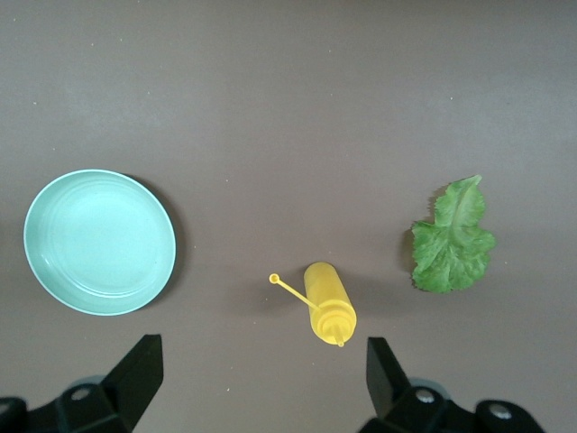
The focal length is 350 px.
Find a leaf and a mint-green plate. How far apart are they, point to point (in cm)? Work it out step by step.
Leaf: pixel (452, 247), depth ≈ 47.6 cm
Mint-green plate: pixel (101, 244), depth ≈ 47.7 cm
Difference in the image plane ≈ 48.1 cm
Depth difference = 47.7 − 47.6 = 0.1 cm
Straight-line distance = √(difference in the image plane² + depth difference²) = √(48.1² + 0.1²) = 48.1 cm
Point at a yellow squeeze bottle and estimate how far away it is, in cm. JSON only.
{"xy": [334, 316], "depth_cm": 34.9}
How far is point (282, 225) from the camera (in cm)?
48.1
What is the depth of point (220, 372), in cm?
51.8
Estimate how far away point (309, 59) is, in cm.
44.5
